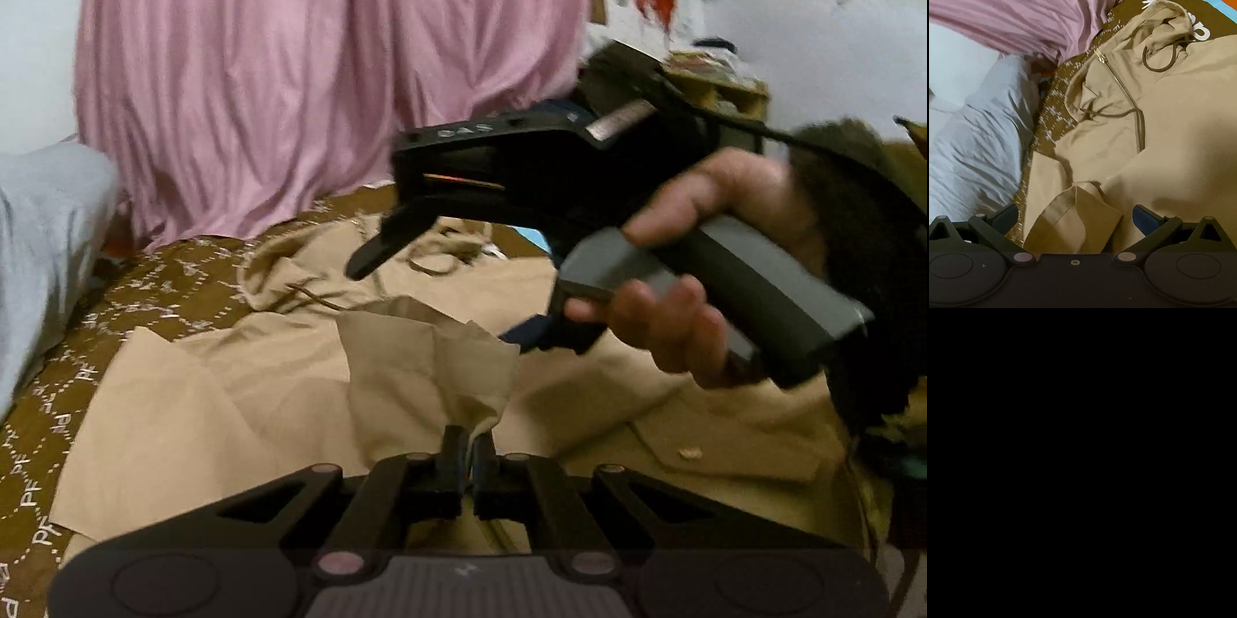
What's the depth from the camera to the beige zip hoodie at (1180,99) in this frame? ~195 mm
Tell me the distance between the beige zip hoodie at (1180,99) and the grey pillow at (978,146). ~705 mm
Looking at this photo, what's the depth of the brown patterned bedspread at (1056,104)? ~628 mm
